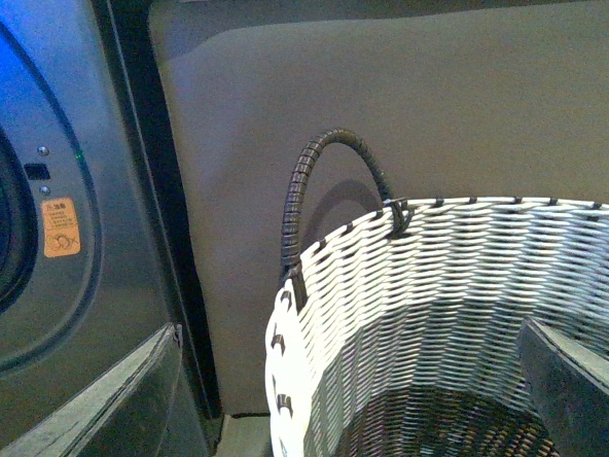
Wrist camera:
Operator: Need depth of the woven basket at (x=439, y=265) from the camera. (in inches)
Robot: 16.1
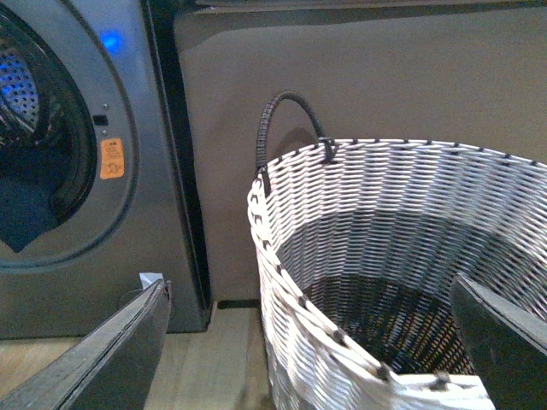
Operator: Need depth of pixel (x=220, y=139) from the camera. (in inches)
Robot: 16.5
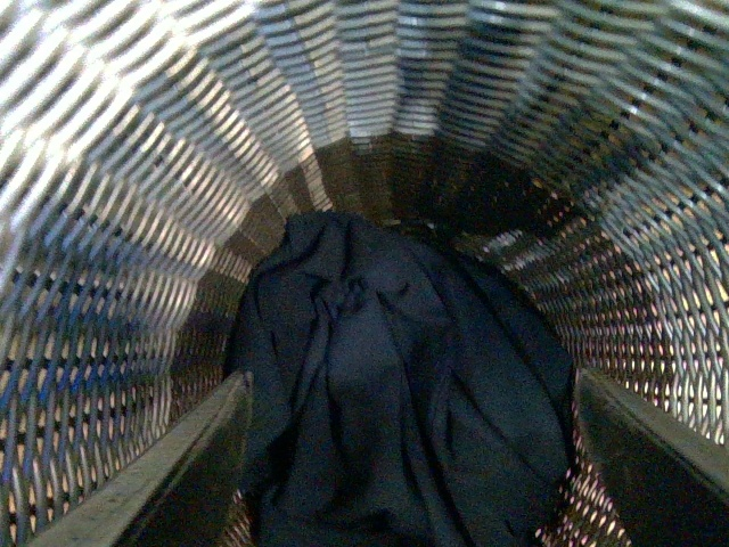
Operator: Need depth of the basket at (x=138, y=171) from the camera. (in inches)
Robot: 8.7
